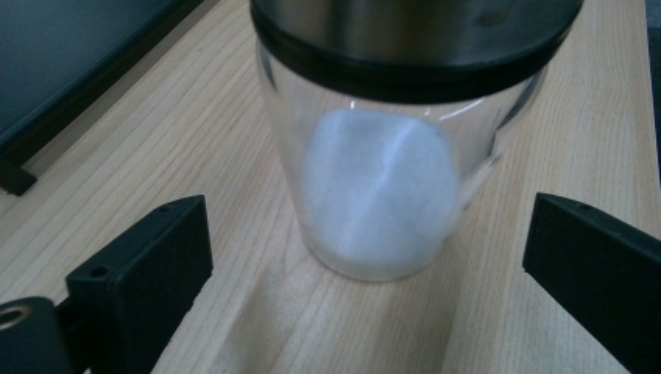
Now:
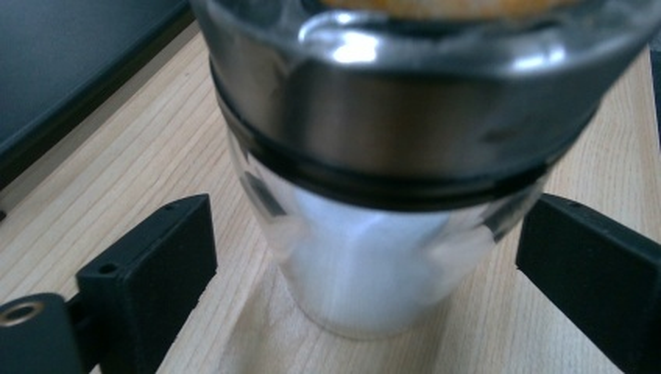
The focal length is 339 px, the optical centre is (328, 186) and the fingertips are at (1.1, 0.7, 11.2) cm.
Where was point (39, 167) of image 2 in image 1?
[64, 136]
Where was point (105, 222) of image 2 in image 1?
[129, 184]
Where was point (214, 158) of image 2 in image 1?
[229, 125]
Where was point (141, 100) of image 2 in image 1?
[156, 75]
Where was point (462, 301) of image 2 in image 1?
[464, 250]
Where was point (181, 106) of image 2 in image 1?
[196, 79]
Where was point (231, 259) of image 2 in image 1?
[247, 215]
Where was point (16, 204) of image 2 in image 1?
[45, 170]
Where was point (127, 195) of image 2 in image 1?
[147, 161]
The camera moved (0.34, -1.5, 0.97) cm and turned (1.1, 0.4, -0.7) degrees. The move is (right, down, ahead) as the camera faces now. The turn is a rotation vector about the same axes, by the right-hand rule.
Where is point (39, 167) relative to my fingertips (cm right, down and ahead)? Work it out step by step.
Same point in image 1: (64, 136)
Lens distortion: small
Without the rotation = (64, 136) rotated by (-1.1, -0.4, 0.7) degrees = (62, 139)
Parallax in y = 139 − 167 = -28 px
Pixels from centre = 139 − 186 = -47 px
Depth = (focal length × move down − pixels from centre × move ahead) ÷ parallax = (339 × (-1.5) − (-47) × 0.97) ÷ (-28) = (-508.5 − (-45.59)) ÷ (-28) = -462.91 ÷ (-28) = 16.5 cm
Right of the camera ≈ -14.3 cm
Down from the camera ≈ -0.9 cm
Offset = (right, down, depth) − fingertips = (-14.3, -0.9, 16.5) − (1.1, 0.7, 11.2) = (-15.4, -1.6, 5.3) cm
Between the fingers? no
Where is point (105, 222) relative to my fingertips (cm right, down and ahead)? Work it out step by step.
Same point in image 1: (129, 184)
Lens distortion: small
Without the rotation = (129, 184) rotated by (-1.1, -0.4, 0.7) degrees = (126, 188)
Parallax in y = 188 − 222 = -34 px
Pixels from centre = 188 − 186 = 2 px
Depth = (focal length × move down − pixels from centre × move ahead) ÷ parallax = (339 × (-1.5) − 2 × 0.97) ÷ (-34) = (-508.5 − 1.94) ÷ (-34) = -510.44 ÷ (-34) = 15.0 cm
Right of the camera = (x − centre x) × depth ÷ focal length = (105 − 328) × 15.0 ÷ 339 = -9.9 cm
Down from the camera = (y − centre y) × depth ÷ focal length = (222 − 186) × 15.0 ÷ 339 = 1.6 cm
Offset = (right, down, depth) − fingertips = (-9.9, 1.6, 15.0) − (1.1, 0.7, 11.2) = (-11.0, 0.9, 3.8) cm
Between the fingers? no
